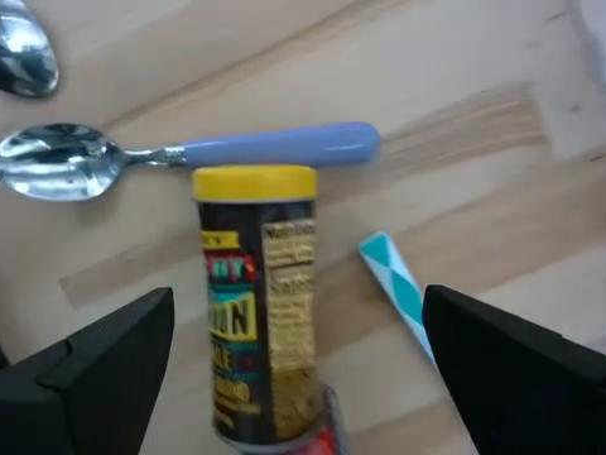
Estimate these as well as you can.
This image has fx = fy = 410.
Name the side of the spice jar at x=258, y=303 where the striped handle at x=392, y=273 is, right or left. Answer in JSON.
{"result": "right"}
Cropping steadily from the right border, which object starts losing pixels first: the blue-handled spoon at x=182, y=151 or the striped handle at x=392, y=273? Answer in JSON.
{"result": "the striped handle"}
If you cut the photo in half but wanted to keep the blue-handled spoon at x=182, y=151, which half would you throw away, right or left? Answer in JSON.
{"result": "right"}
